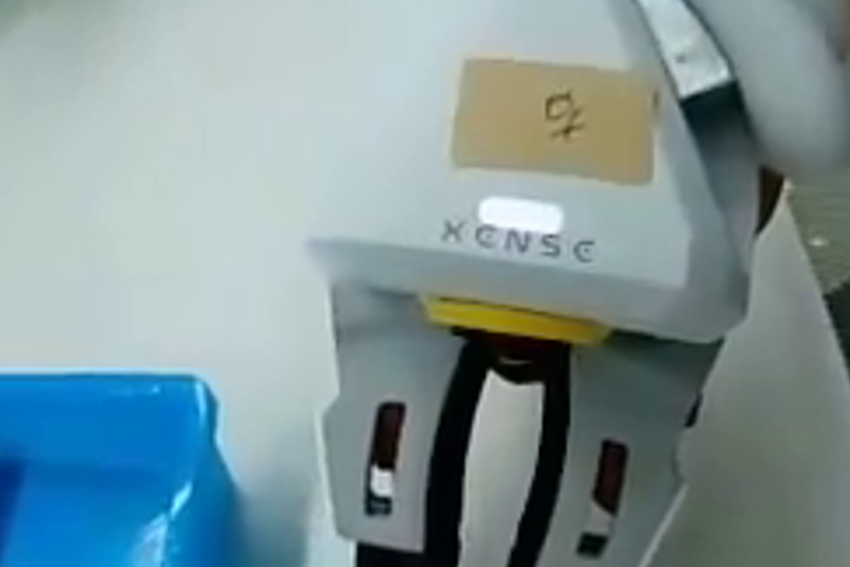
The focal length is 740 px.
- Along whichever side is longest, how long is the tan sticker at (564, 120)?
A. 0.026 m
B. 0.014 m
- A
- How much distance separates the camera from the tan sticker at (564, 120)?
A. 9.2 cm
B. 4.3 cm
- A
